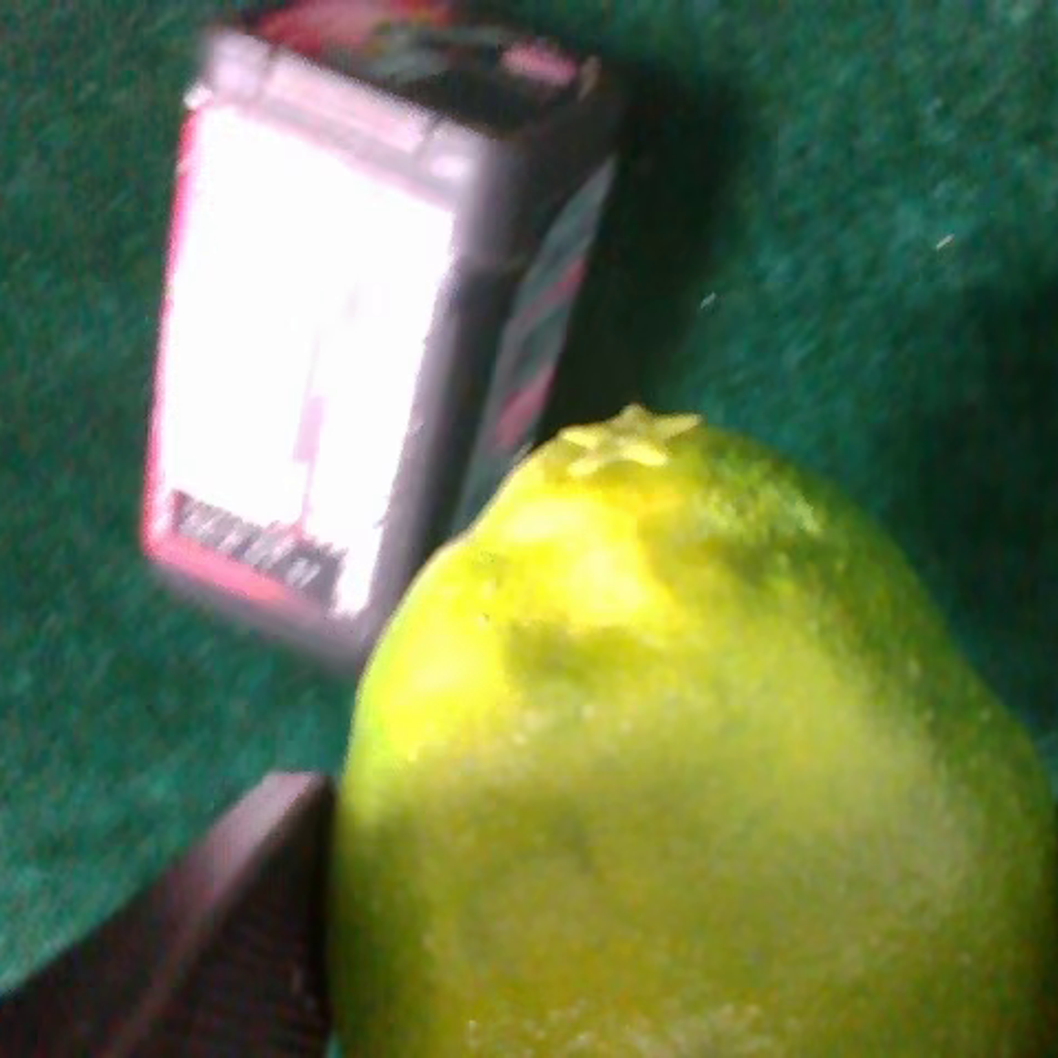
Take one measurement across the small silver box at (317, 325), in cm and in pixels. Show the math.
Physical size ≈ 5.3 cm
Edges: (162, 306), (564, 356)
Apparent size = √((564 - 162)² + (356 - 306)²) = 405 px
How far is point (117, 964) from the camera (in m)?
0.089
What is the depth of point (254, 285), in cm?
15.7
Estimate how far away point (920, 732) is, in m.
0.094
